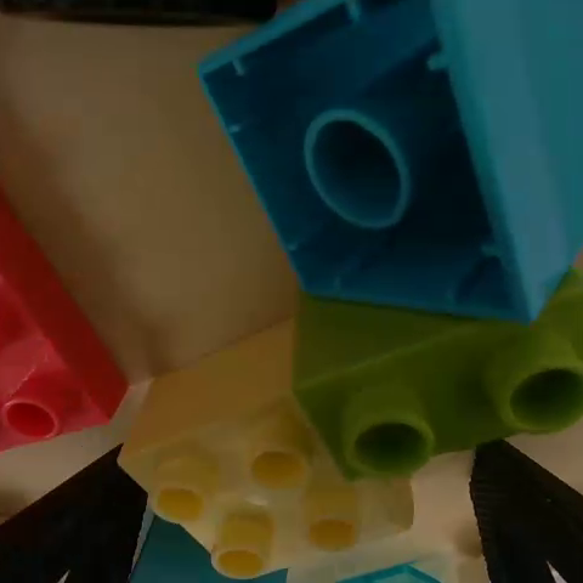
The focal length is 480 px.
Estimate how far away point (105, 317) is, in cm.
8.1
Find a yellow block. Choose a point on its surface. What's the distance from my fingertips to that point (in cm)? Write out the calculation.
Where the fingertips would meet: pixel (309, 468), depth ≈ 9.5 cm
Yellow block: pixel (219, 407), depth ≈ 6.6 cm
Ahead = object depth - fingertip depth = 6.6 - 9.5 = -2.9 cm
Right of the fingertips ≈ -1.3 cm
Down from the fingertips ≈ -1.9 cm
Total distance = sqrt(ahead^2 + right^2 + down^2) = sqrt((-2.9)^2 + (-1.3)^2 + (-1.9)^2) = 3.7 cm
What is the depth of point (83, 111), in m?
0.066
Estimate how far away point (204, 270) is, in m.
0.077
